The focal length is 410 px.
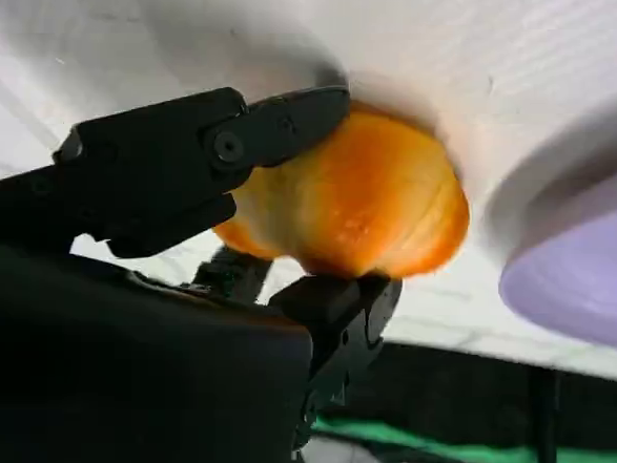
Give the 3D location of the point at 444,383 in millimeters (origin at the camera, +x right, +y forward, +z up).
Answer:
(226, 681, -254)

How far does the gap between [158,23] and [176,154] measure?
0.07m

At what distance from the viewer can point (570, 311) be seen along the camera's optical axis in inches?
8.63

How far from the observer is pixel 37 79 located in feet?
0.54

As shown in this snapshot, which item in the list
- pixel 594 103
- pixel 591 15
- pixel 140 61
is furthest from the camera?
pixel 140 61

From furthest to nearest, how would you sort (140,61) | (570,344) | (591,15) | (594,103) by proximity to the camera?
(570,344) → (140,61) → (594,103) → (591,15)

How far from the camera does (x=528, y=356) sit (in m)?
0.41

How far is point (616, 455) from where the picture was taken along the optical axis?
0.61 meters

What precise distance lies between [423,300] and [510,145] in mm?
195

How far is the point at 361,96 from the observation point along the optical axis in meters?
0.14

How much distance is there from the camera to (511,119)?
13.1 cm

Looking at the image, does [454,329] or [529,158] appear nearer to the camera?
[529,158]

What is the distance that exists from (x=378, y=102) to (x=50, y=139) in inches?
6.52

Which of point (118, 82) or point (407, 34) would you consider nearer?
point (407, 34)

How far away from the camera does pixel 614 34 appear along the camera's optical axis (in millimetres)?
99

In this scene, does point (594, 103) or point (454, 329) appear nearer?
point (594, 103)

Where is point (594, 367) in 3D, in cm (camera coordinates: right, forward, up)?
(27.8, 39.2, -13.3)

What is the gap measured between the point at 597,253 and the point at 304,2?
0.17 m

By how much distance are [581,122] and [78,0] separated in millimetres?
160

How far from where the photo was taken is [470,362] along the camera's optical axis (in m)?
0.69

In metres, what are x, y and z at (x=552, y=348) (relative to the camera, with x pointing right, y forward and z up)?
(0.217, 0.360, -0.104)

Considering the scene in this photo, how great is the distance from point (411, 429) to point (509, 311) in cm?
44.8

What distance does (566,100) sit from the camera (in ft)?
0.39
